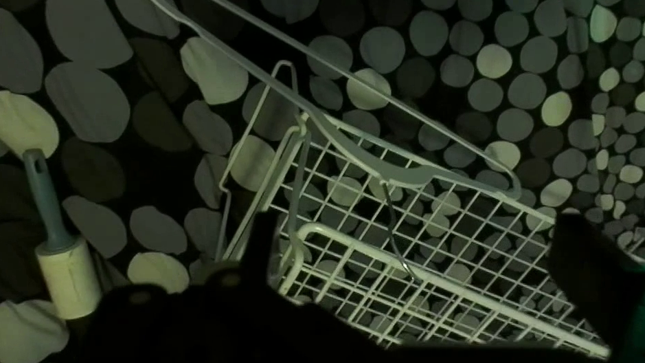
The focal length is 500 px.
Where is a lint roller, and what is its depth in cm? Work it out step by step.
Position in the image: (67, 277)
Edges: (27, 150), (85, 318)
Size in the image = sqrt((85 - 27)^2 + (318 - 150)^2) = 178 px
Actual size ≈ 23.1 cm
Distance = focal length * actual size / size in the image = 500 * 23.1 / 178 = 64.9 cm
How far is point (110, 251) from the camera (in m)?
0.682
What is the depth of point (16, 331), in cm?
67.7
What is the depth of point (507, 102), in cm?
61.9
